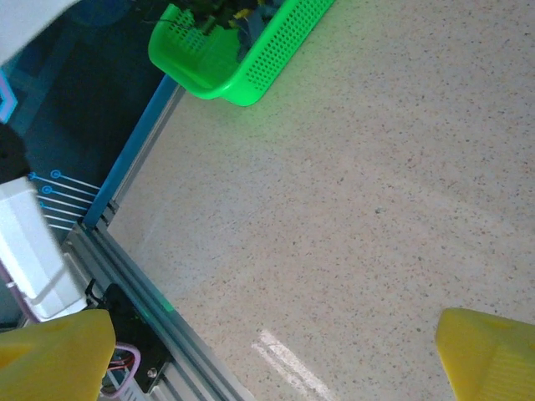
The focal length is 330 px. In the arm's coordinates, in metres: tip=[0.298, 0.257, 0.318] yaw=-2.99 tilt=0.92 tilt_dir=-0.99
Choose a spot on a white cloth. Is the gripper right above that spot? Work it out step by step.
White cloth: at (22, 17)
Spot straight below the gripper: (413, 323)
Error right in the picture ≈ -0.263 m
Error up in the picture ≈ 0.272 m
Picture right, in the arm's axes = (cos(yaw), sin(yaw)) = (cos(-2.99), sin(-2.99)) = (-0.989, -0.151)
Picture up, in the arm's axes = (-sin(yaw), cos(yaw)) = (0.151, -0.989)
Move = error right × picture right + error up × picture up = -0.263 × (-0.989, -0.151) + 0.272 × (0.151, -0.989) = (0.301, -0.229) m
New position = tip + move = (0.298, 0.257) + (0.301, -0.229) = (0.599, 0.028) m
Distance to move = √(0.301² + (-0.229)²) = 0.378 m
Lined up (within 0.02 m)? 0.378 ≥ 0.02, so no
